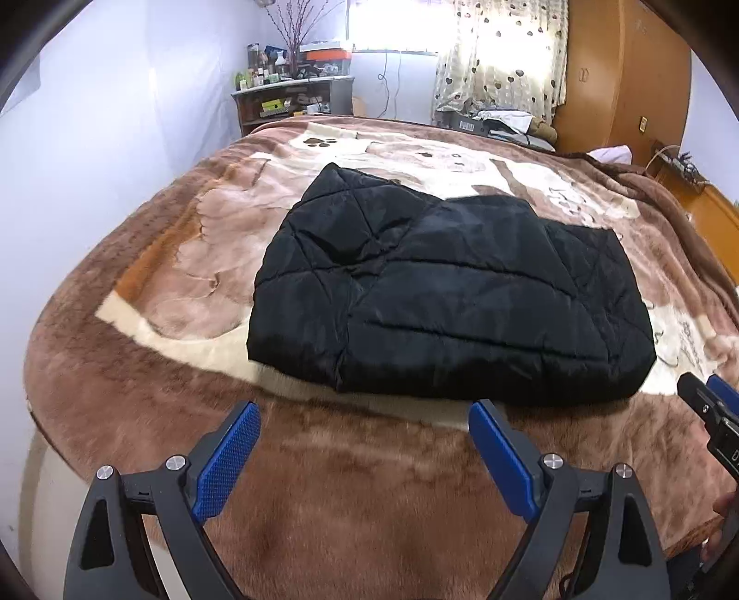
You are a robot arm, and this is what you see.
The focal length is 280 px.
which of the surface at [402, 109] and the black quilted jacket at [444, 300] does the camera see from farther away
the surface at [402, 109]

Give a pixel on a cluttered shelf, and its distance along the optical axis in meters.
[296, 99], 1.43 m

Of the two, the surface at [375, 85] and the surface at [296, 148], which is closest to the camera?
the surface at [296, 148]

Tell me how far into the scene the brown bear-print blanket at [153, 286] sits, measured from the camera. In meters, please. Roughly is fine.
0.37 m

